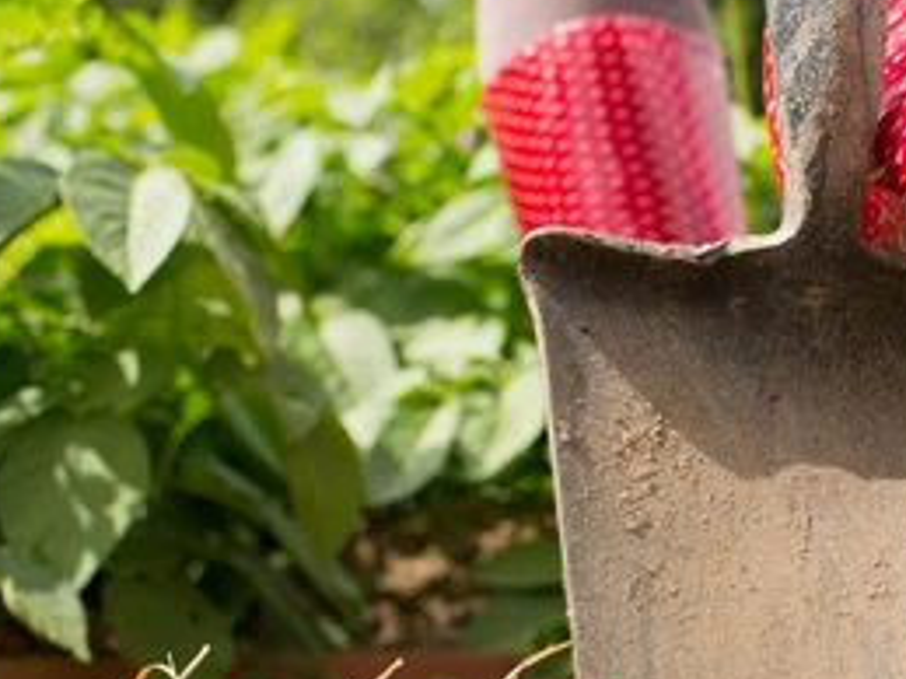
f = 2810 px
Query: Give me the range from the camera to the point at (774, 600). (Unit: centimeters)
Result: 98.6 centimetres
Query: Give me the range from the camera to the patterned rubber boot at (617, 134). (Unit: centimeters)
Result: 127.9 centimetres
Query: Give me the range from the camera to the point at (26, 502). (Unit: centimeters)
Result: 124.8 centimetres
Query: Give me the range from the camera to the point at (571, 337). (Unit: centimeters)
Result: 99.7 centimetres
Query: Give me the range from the camera to the point at (736, 659). (Unit: centimeters)
Result: 97.3 centimetres
Query: Say how far the point at (571, 337) is from the patterned rubber boot at (617, 134). (Unit: centimeters)
Result: 30.4 centimetres
